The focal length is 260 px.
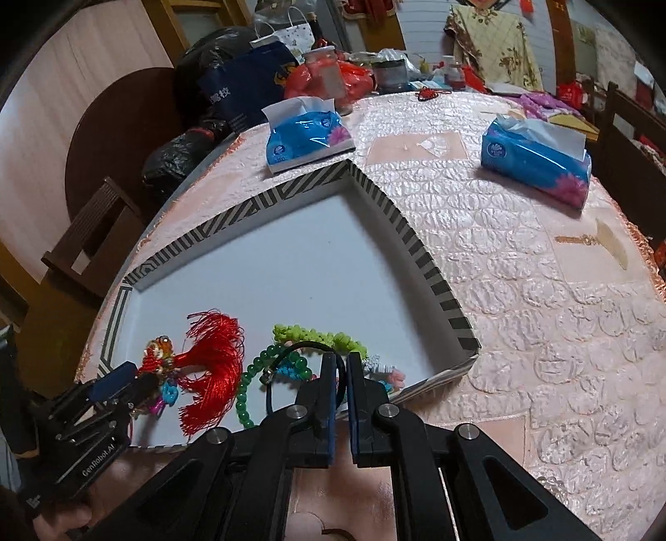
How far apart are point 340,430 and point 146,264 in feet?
0.987

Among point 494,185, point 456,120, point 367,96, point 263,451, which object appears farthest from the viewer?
point 367,96

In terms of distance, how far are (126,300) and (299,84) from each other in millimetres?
596

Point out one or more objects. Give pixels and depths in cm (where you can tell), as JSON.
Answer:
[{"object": "pink quilted cloth", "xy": [520, 291], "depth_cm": 15.2}, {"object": "black cord", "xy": [291, 349]}]

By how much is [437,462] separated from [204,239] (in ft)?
0.966

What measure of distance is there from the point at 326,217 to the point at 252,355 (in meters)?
0.148

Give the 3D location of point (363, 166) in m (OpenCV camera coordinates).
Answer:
(0.036, -0.166, 0.298)

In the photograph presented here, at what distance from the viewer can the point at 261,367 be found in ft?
0.564

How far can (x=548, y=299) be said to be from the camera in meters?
0.140

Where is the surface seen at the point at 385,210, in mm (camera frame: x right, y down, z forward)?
(40, -68, 195)

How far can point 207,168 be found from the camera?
0.515m

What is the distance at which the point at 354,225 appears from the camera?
0.231m

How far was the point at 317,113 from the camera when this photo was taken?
314 mm

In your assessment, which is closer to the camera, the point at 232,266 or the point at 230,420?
the point at 230,420

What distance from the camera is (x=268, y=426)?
0.069m

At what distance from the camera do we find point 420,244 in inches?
5.94

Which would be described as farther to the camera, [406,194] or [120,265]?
[120,265]

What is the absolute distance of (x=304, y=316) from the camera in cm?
18.9
